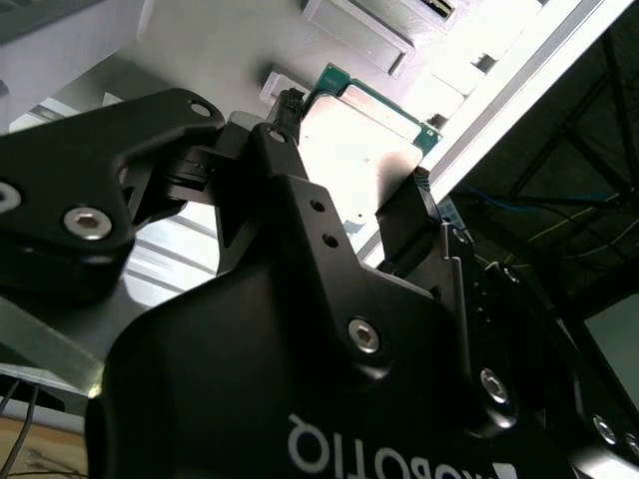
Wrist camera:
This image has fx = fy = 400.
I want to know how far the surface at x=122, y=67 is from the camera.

21.7 cm.

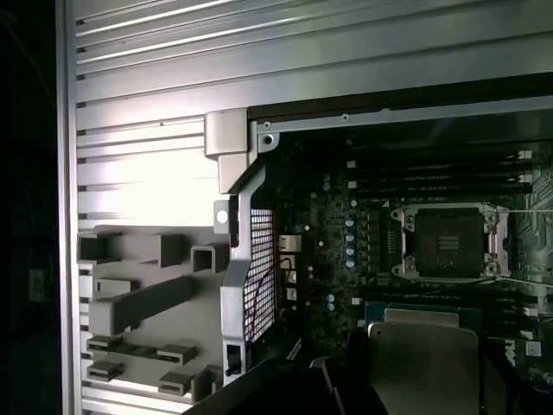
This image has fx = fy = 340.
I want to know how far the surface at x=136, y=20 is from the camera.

38.7 cm.

